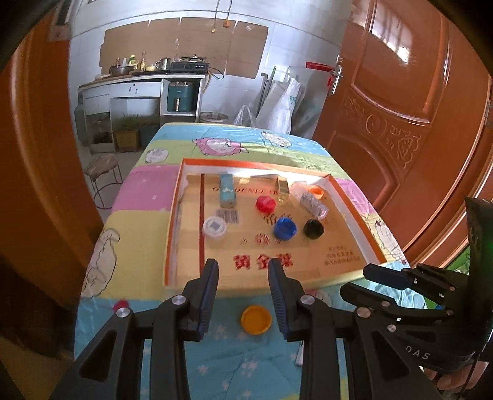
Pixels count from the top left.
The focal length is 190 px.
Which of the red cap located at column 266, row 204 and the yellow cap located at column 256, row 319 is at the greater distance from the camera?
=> red cap
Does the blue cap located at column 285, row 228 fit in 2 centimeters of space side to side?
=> no
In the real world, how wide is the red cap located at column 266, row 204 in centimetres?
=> 3
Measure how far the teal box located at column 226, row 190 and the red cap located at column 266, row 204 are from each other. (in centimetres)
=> 6
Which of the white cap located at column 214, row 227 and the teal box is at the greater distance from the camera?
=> teal box
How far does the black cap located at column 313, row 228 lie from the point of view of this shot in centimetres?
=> 26
